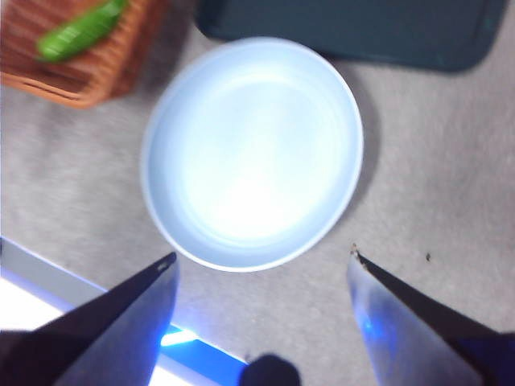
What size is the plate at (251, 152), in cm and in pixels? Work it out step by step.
True span ≈ 19.7 cm
Opposite edges: (204, 265), (300, 46)
Apparent span = √((300 − 204)² + (265 − 46)²) = 239 px
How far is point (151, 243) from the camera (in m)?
0.35
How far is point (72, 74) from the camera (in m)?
0.41
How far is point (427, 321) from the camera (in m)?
0.08
